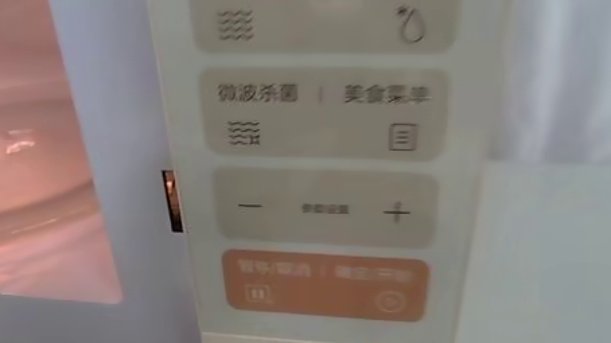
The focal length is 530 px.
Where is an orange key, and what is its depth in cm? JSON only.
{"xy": [325, 285], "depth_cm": 15.5}
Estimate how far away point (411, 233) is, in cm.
14.1
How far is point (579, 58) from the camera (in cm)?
43.8
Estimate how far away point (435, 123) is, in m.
0.124
